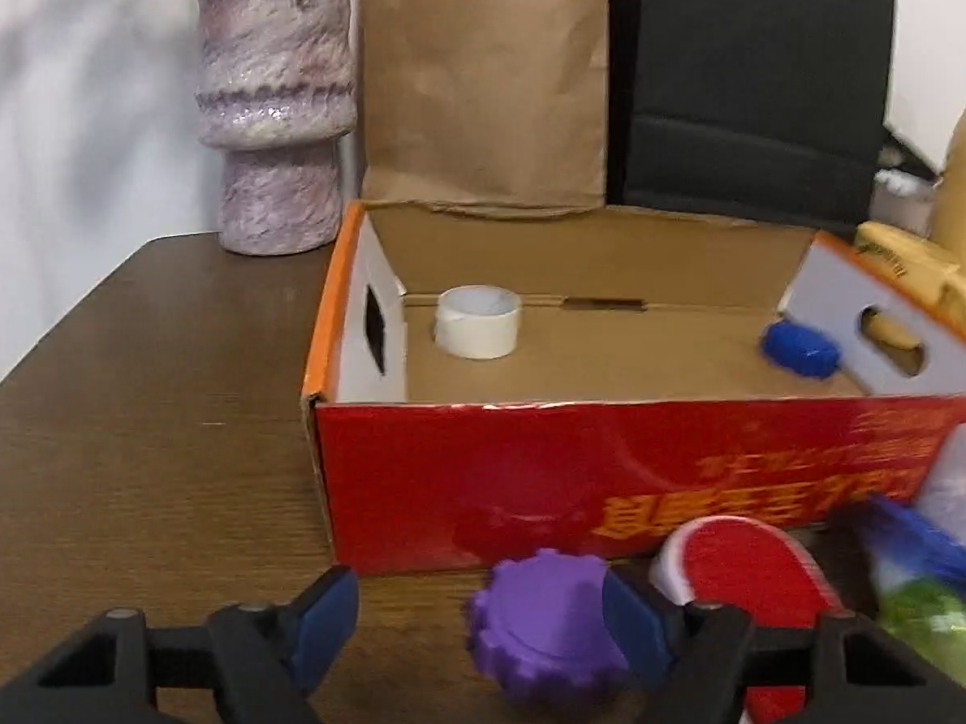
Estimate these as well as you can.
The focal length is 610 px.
- Measuring horizontal pixel position from the image's left edge, is the blue cap at (x=794, y=346) farther from that edge than the purple vase?
- yes
- The purple vase is not as close as the blue cap at (x=794, y=346) to which side edge of the photo, left or right?
- right
- If you cropped rows off the top of the photo one at a time, which of the purple vase or the blue cap at (x=794, y=346) would disappear first?
- the purple vase
